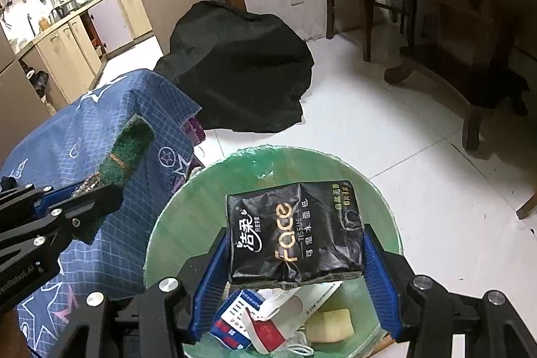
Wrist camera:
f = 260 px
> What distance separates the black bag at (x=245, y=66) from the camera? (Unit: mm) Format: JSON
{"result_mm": 1101}
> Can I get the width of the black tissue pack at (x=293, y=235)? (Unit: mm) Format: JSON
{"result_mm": 57}
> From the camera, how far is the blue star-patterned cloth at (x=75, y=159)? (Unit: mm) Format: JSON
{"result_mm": 301}
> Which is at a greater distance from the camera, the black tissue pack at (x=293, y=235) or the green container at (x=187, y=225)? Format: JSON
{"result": "green container"}
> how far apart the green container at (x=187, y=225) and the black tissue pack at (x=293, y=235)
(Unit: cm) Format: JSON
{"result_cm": 22.1}
